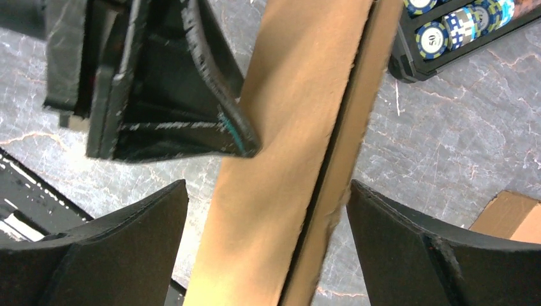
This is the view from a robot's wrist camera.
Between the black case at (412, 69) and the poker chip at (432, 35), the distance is 1.8 inches.
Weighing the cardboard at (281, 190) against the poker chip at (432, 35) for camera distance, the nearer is the cardboard.
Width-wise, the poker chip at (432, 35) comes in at 1.5 inches.
